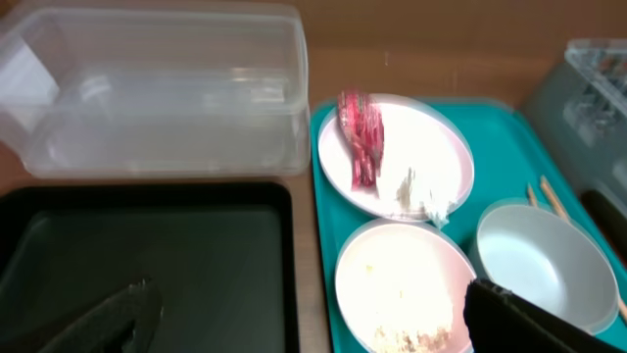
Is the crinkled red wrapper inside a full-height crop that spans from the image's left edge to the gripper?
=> no
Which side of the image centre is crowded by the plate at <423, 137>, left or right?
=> right
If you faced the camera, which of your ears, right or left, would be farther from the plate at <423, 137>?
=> right
